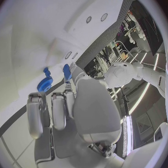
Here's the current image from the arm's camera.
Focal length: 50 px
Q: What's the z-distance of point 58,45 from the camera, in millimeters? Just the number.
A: 89
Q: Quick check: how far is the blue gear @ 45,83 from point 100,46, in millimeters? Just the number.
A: 427
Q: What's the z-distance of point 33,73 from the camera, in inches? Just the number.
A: 3.3
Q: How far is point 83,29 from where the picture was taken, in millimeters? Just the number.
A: 97
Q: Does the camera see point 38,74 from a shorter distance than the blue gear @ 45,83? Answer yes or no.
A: Yes
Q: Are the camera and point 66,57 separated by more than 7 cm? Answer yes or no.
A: Yes
